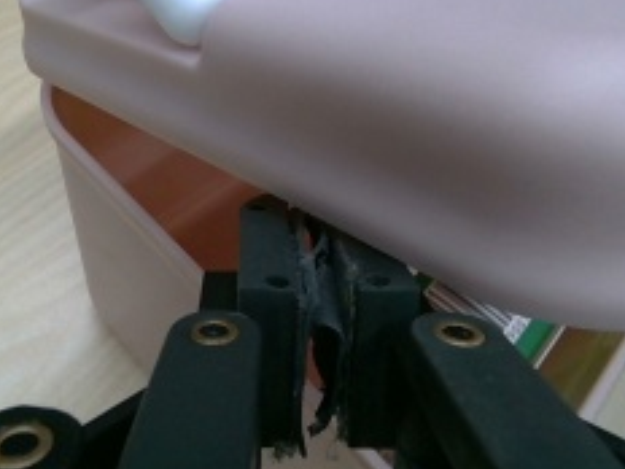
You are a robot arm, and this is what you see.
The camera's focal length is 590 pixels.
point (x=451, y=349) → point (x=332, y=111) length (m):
0.037
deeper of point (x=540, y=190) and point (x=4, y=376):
point (x=4, y=376)
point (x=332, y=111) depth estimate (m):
0.086
